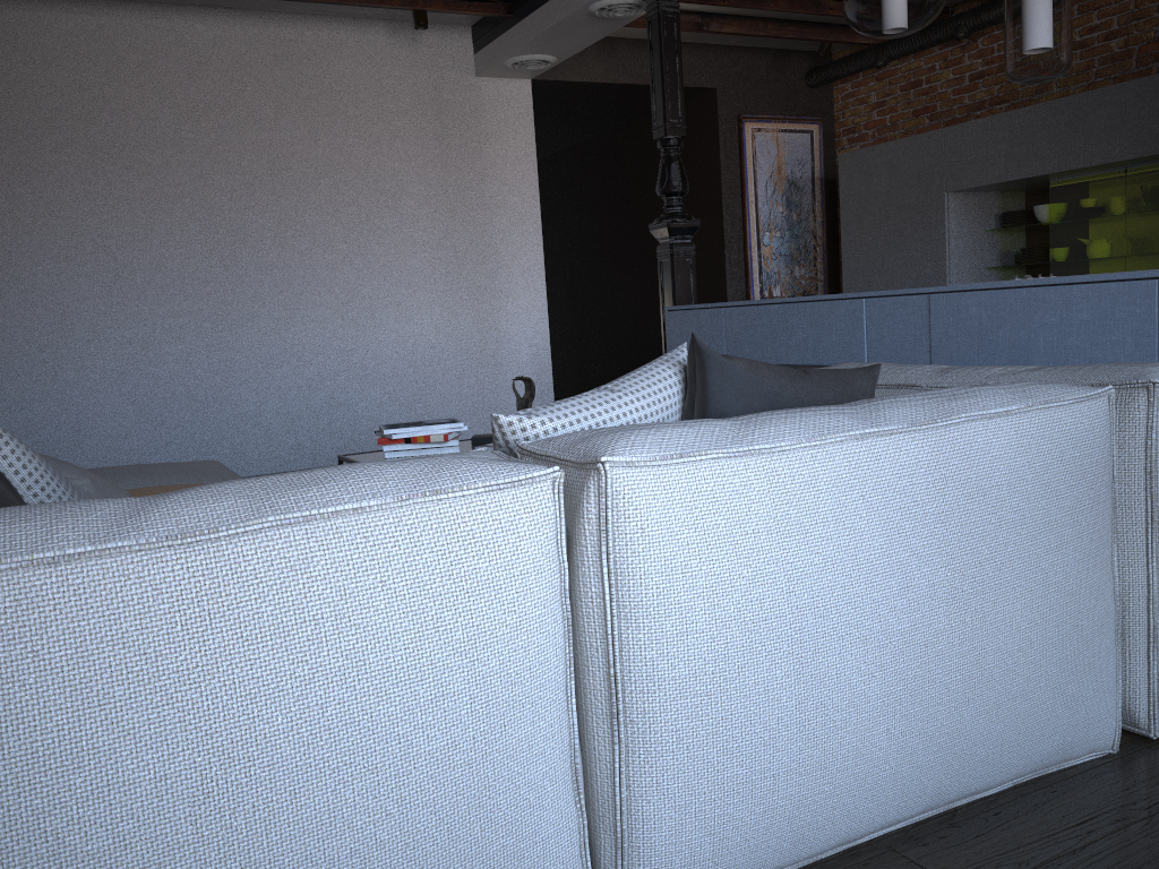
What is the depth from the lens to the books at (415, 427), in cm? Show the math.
Edges: (375, 432), (465, 424)
True size across the view ≈ 30.5 cm
Size in pixels = √((465 − 375)² + (432 − 424)²) = 90 px
Focal length ≈ 1000 px
Depth = focal length × true size / size in pixels = 1000 × 30.5 / 90 = 338.9 cm
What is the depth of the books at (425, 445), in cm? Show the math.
Edges: (378, 446), (459, 439)
True size across the view ≈ 27.6 cm
Size in pixels = √((459 − 378)² + (446 − 439)²) = 81 px
Depth = focal length × true size / size in pixels = 1000 × 27.6 / 81 = 340.7 cm
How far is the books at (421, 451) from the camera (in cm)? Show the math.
Edges: (383, 453), (460, 447)
True size across the view ≈ 26.0 cm
Size in pixels = √((460 − 383)² + (453 − 447)²) = 77 px
Depth = focal length × true size / size in pixels = 1000 × 26.0 / 77 = 337.7 cm
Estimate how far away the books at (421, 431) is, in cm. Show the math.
Edges: (375, 433), (467, 428)
True size across the view ≈ 31.2 cm
Size in pixels = √((467 − 375)² + (433 − 428)²) = 92 px
Depth = focal length × true size / size in pixels = 1000 × 31.2 / 92 = 339.1 cm
